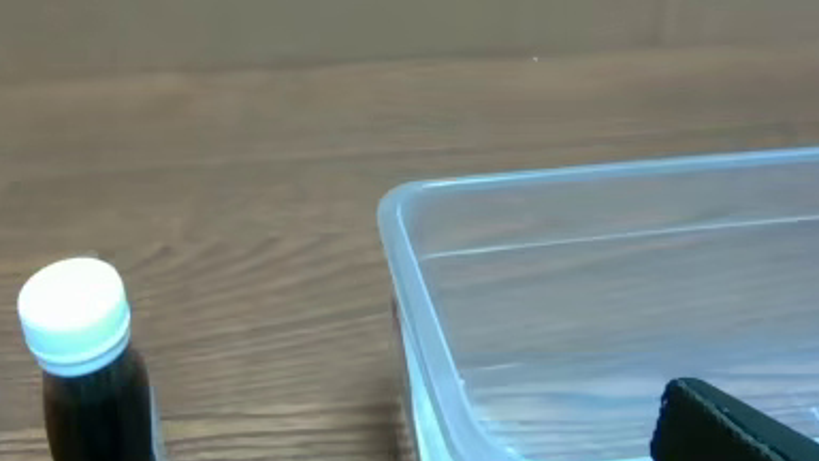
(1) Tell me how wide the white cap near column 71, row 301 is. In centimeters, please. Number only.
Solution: 2.8
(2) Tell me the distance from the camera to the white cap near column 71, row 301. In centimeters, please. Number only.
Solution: 20.0
